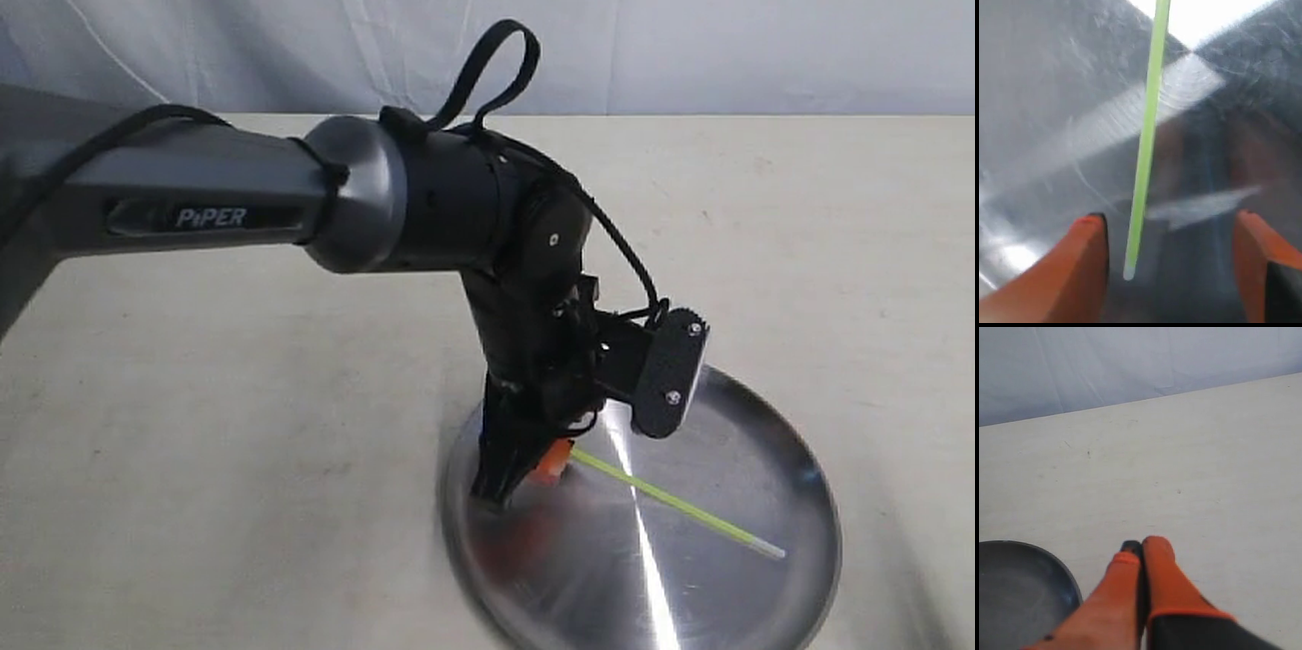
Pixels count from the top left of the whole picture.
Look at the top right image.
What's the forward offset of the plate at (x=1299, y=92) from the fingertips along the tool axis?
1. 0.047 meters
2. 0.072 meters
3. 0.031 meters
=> 3.
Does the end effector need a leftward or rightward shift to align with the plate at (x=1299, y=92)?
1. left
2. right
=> 2.
